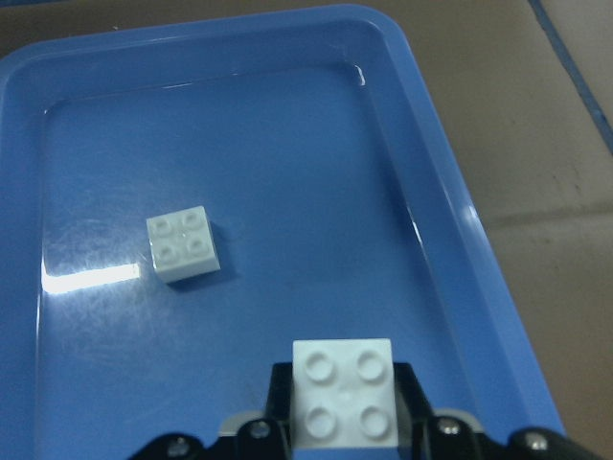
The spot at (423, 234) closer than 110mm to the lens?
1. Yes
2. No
2.

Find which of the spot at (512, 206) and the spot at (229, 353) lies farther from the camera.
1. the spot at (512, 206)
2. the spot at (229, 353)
1.

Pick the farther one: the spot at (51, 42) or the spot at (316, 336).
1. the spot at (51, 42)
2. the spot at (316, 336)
1.

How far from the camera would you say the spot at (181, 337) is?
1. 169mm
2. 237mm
2.

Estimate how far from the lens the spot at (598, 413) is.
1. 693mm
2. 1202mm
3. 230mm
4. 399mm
3.

